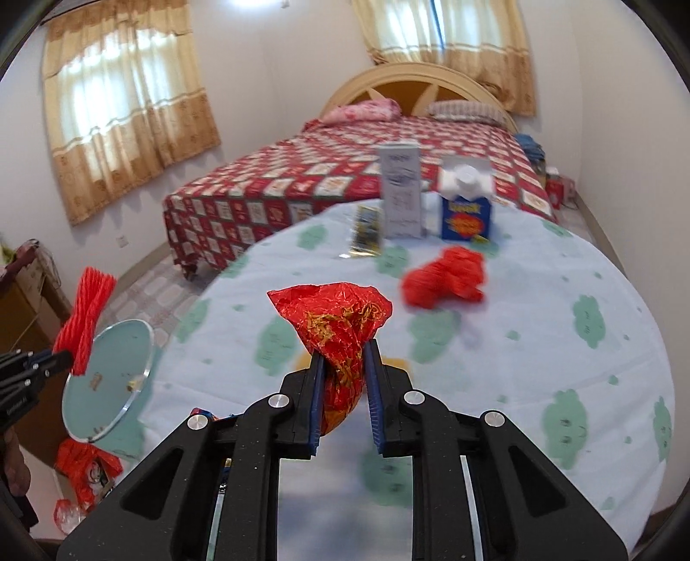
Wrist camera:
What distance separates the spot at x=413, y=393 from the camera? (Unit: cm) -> 7.5 centimeters
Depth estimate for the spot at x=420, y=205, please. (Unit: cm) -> 33.0 centimeters
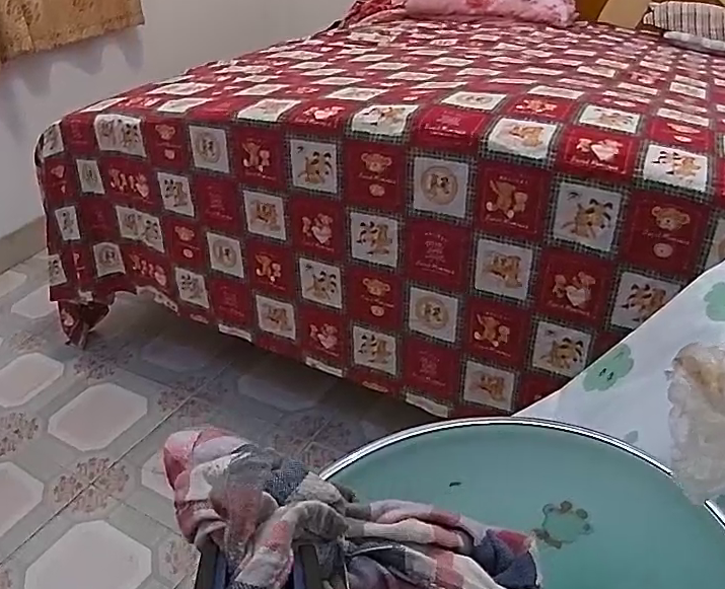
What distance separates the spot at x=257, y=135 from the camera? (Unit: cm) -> 91.5 centimeters
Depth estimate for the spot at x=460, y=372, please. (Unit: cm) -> 92.5 centimeters
